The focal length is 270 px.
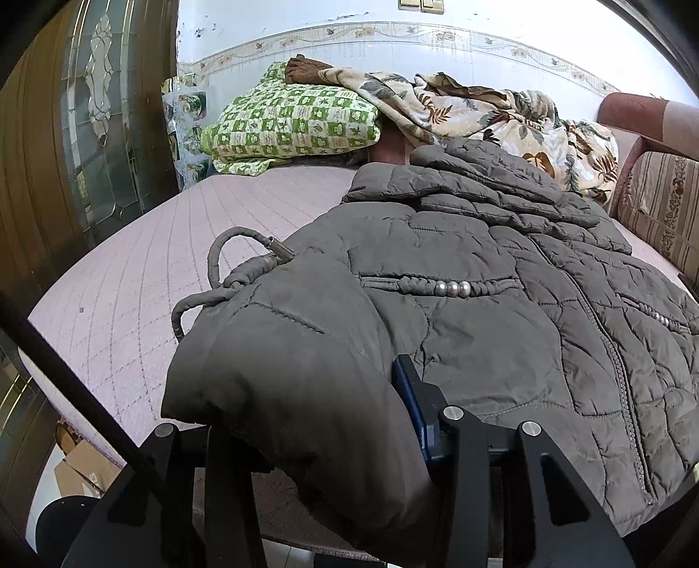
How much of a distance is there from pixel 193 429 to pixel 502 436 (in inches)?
3.88

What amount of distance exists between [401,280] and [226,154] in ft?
2.388

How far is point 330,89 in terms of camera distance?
0.567 m

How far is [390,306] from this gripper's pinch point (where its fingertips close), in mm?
47

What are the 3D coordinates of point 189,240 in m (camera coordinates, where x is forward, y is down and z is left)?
(0.324, -0.070, 0.221)

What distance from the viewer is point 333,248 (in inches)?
8.20

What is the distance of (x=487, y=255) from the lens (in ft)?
0.707

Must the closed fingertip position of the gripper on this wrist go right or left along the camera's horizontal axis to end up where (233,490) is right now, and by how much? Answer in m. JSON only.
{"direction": "left", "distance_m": 0.027}

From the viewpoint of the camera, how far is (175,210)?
0.484m

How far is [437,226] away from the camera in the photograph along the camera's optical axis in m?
0.264

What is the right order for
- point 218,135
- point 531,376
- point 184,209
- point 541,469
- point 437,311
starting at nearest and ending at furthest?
1. point 541,469
2. point 531,376
3. point 437,311
4. point 184,209
5. point 218,135

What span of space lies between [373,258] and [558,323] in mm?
145

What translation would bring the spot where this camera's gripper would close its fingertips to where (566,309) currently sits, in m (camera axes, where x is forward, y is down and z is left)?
(0.019, -0.021, -0.161)

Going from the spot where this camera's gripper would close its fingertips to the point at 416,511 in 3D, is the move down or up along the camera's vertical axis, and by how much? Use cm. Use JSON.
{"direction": "down", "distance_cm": 2.4}

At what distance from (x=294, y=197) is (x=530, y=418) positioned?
49.0cm

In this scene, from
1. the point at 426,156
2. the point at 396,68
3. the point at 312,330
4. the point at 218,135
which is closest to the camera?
the point at 312,330

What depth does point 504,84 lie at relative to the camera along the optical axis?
65.9 centimetres

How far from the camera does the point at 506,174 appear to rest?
30.9cm

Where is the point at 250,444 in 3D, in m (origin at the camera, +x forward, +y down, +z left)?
(0.062, 0.042, 0.027)

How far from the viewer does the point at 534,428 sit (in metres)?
0.061

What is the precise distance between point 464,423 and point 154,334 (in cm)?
21.9

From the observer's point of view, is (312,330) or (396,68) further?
(396,68)

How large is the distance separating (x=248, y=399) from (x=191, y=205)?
583mm

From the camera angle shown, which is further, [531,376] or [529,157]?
[529,157]

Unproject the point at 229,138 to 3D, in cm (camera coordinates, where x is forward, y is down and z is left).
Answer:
(61.7, -43.1, 33.4)

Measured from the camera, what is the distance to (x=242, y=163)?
0.676m

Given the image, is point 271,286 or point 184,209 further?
point 184,209
